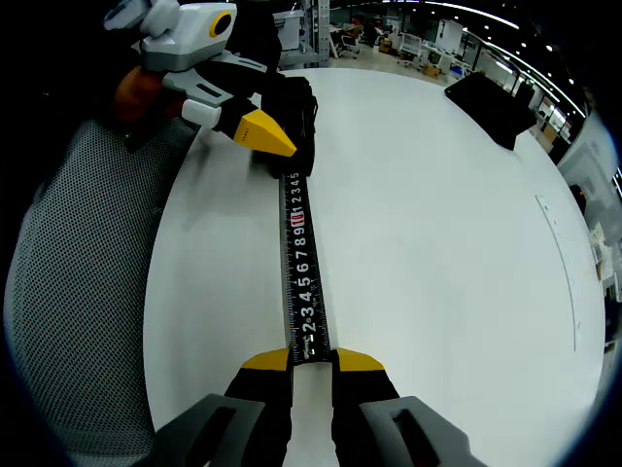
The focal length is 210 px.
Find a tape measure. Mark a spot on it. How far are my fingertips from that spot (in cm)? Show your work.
Where the fingertips would meet: pixel (319, 340), depth ≈ 12.5 cm
Tape measure: pixel (309, 342), depth ≈ 10.8 cm
Ahead = object depth - fingertip depth = 10.8 - 12.5 = -1.7 cm
Right of the fingertips ≈ -0.6 cm
Down from the fingertips ≈ -0.7 cm
Straight-line distance = √(ahead² + right² + down²) = √((-1.7)² + (-0.6)² + (-0.7)²) = 1.9 cm
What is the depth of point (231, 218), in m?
0.173
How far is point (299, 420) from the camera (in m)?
0.104
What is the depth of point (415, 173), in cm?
18.9
